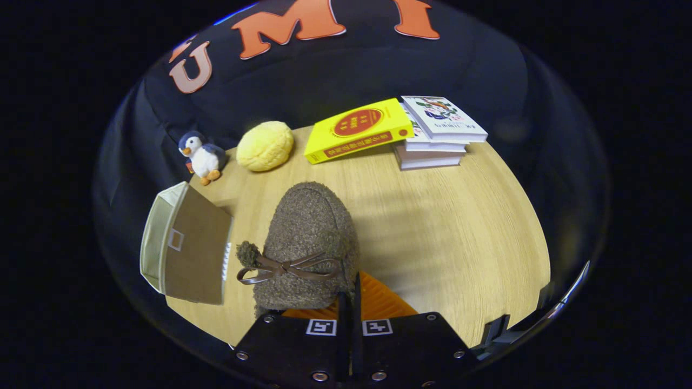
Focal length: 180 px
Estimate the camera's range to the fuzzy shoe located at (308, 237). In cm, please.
12.2

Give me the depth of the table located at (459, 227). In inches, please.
11.3

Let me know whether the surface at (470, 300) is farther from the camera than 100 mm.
Yep

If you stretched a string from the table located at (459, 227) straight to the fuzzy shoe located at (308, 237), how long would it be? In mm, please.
286

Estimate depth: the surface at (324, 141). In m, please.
0.405

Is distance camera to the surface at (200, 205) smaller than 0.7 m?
Yep

